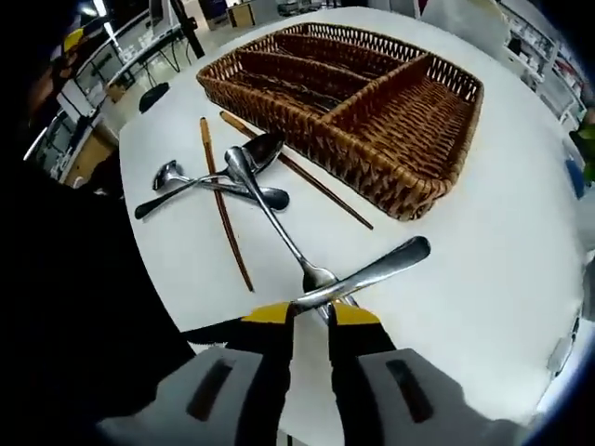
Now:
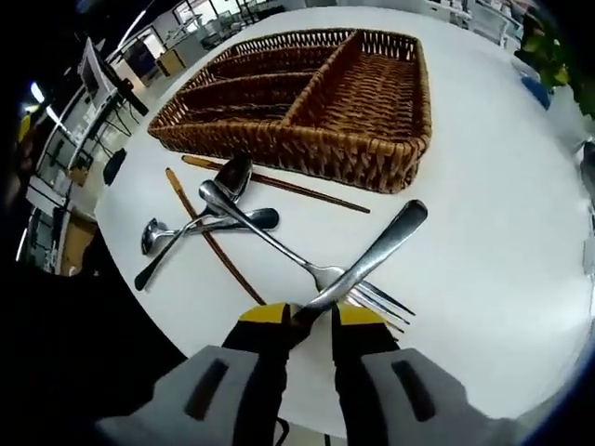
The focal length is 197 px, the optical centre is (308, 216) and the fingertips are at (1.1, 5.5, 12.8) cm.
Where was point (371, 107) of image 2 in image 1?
[413, 132]
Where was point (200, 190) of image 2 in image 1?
[227, 152]
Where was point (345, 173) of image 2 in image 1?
[364, 185]
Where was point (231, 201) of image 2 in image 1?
[252, 172]
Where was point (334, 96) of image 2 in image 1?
[383, 108]
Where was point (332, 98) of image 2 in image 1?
[380, 110]
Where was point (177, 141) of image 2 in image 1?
[220, 96]
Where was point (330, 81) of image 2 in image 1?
[384, 93]
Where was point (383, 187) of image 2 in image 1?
[393, 211]
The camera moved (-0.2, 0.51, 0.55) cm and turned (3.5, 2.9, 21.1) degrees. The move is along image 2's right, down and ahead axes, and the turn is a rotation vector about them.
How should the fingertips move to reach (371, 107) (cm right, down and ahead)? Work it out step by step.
Same point in image 1: (413, 132)
Lens distortion: too large to triangulate
Depth by eye ~ 17.5 cm
Right of the camera ~ 6.6 cm
Down from the camera ~ -11.4 cm
Offset = (right, down, depth) - fingertips = (6.6, -11.4, 17.5) - (1.1, 5.5, 12.8) = (5.5, -16.9, 4.7) cm
Between the fingers? no
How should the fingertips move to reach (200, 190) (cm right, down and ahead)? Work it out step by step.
Same point in image 1: (227, 152)
Lens distortion: too large to triangulate
Depth by eye ~ 16.1 cm
Right of the camera ~ -10.0 cm
Down from the camera ~ -2.5 cm
Offset = (right, down, depth) - fingertips = (-10.0, -2.5, 16.1) - (1.1, 5.5, 12.8) = (-11.1, -8.0, 3.3) cm
Between the fingers? no
